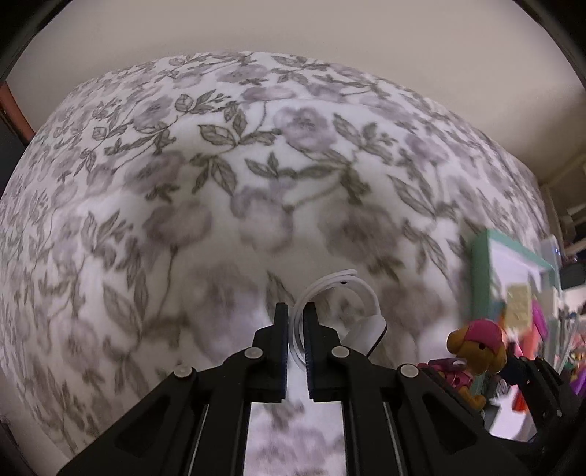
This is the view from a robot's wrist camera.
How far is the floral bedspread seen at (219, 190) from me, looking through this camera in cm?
18 centimetres
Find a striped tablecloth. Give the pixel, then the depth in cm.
Not visible
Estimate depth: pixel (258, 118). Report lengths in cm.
21 centimetres
